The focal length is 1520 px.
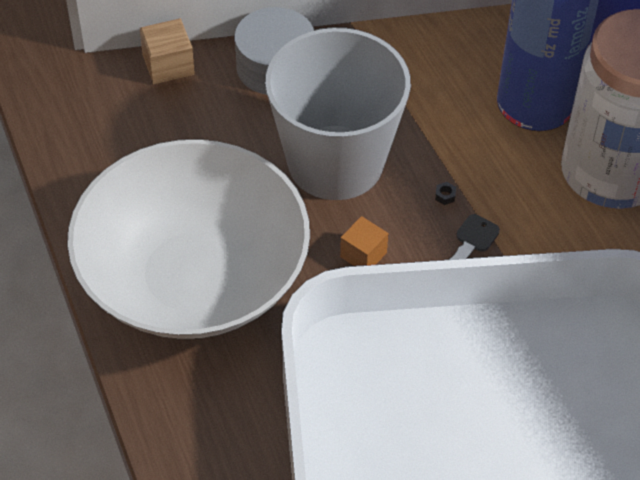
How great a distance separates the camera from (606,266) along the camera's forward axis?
3.010ft

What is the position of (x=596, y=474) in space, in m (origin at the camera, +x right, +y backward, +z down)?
(0.158, -0.870, 0.134)

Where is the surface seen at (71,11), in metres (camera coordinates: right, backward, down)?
(-0.169, -1.034, -0.156)

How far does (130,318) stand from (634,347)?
30.5cm

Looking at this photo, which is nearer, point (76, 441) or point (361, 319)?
point (361, 319)

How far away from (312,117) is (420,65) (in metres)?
0.098

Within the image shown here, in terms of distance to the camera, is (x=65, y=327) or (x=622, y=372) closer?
(x=622, y=372)

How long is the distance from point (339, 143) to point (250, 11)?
0.178 m

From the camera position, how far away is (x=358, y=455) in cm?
87.6

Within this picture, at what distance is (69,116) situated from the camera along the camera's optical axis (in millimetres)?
1029

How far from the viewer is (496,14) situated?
1089mm

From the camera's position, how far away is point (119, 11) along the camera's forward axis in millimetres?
1037

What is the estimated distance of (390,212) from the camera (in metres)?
0.984

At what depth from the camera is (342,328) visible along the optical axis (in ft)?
3.040

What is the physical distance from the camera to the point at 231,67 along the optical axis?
3.469 feet

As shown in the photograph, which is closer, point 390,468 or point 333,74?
point 390,468
